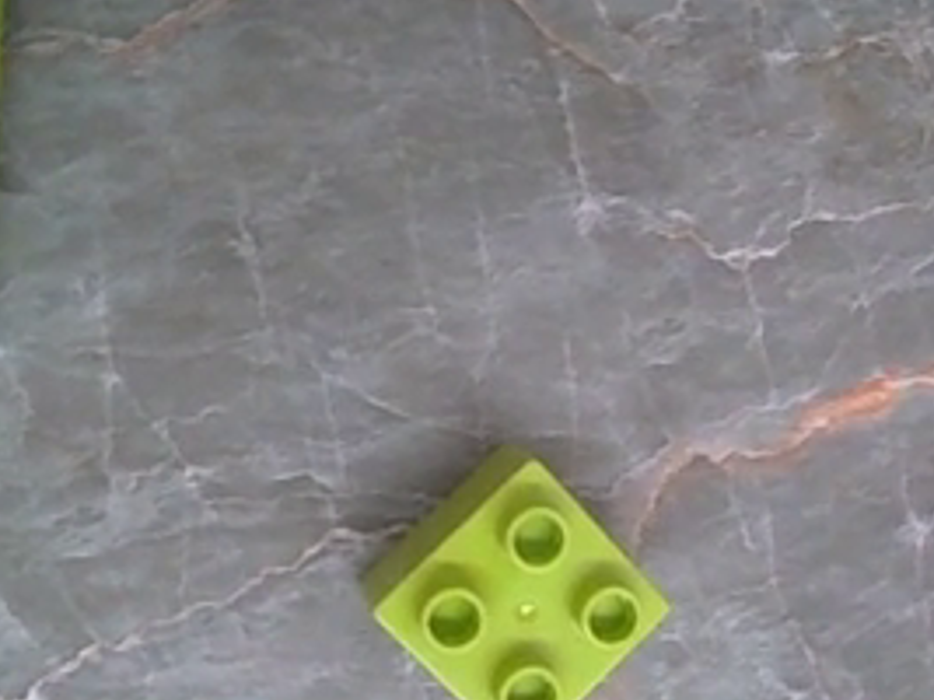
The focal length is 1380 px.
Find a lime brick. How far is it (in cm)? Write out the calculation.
Pixel: (508, 593)
Edges: (433, 516), (599, 681)
Span in the image = sqrt((599 - 433)^2 + (681 - 516)^2) = 234 px
Real span ≈ 3.4 cm
Distance from the camera = focal length * real span / span in the image = 1380 * 3.4 / 234 = 20.1 cm
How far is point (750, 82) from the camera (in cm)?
21.6
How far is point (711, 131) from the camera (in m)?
0.21
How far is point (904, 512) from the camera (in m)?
0.23
